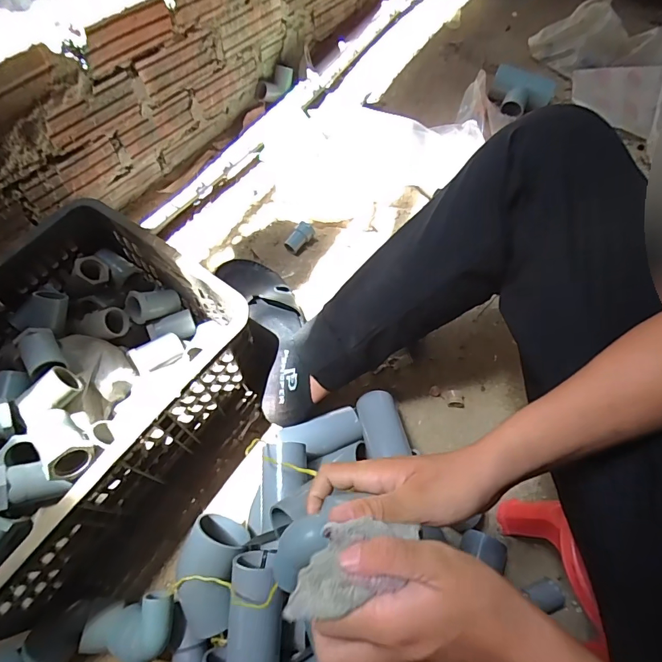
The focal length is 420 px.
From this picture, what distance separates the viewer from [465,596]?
0.835 feet

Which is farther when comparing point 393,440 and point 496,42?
point 496,42

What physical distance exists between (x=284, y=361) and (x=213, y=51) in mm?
660

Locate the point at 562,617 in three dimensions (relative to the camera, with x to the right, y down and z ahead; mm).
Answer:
(300, 371, 549)

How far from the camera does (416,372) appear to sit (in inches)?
27.73

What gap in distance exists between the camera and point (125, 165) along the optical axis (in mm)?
814

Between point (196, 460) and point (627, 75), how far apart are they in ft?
4.109

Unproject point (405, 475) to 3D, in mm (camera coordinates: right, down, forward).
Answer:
(56, 109, 317)

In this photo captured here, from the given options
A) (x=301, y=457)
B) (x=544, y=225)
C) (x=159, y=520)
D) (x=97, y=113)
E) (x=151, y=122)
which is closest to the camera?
(x=544, y=225)

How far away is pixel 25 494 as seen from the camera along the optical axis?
0.416m

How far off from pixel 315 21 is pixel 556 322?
0.954 m

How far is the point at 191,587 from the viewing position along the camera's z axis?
476mm

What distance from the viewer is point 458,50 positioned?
1.063 metres

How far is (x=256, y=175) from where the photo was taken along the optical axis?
2.923 feet

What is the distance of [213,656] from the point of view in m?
0.487

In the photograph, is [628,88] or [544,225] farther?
[628,88]

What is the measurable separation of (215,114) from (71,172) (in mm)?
329

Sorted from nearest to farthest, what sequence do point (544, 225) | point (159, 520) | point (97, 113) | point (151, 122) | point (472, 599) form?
point (472, 599) < point (544, 225) < point (159, 520) < point (97, 113) < point (151, 122)

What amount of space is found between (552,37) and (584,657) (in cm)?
123.9

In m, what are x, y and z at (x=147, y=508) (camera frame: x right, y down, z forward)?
(-0.252, 0.243, 0.580)

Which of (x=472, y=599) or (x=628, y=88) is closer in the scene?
(x=472, y=599)

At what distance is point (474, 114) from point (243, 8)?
526 millimetres

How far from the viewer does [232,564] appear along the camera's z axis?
18.05 inches
